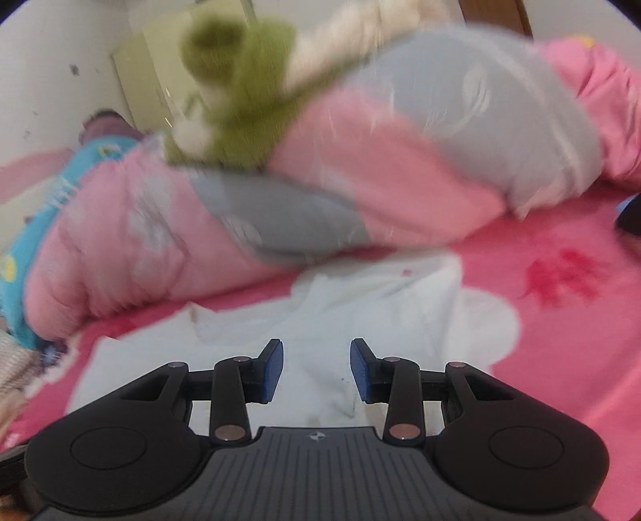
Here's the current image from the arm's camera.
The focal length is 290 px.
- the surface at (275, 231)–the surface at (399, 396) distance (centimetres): 27.0
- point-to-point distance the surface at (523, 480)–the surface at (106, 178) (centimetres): 53.8
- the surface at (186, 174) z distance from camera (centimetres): 32.9
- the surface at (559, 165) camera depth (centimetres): 26.3
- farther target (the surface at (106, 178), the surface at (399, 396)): surface at (106, 178)
